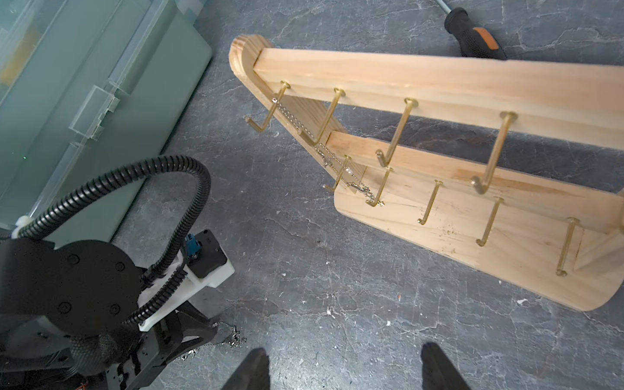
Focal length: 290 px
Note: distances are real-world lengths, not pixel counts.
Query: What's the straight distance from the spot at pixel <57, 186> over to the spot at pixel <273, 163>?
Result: Roughly 12.6 in.
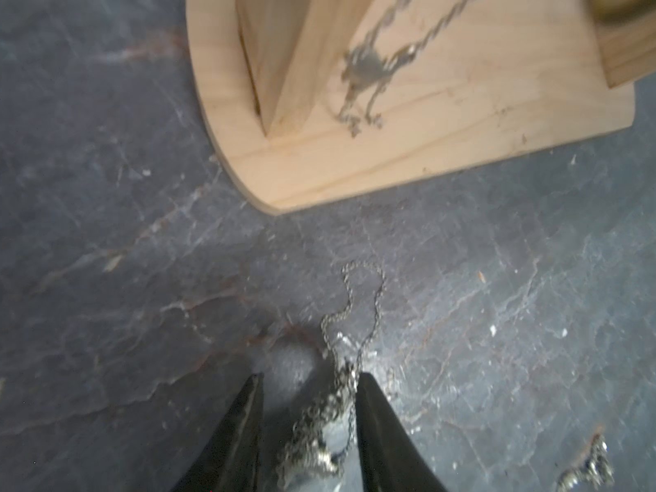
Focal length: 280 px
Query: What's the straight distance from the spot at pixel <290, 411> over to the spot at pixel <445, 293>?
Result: Roughly 3.2 in.
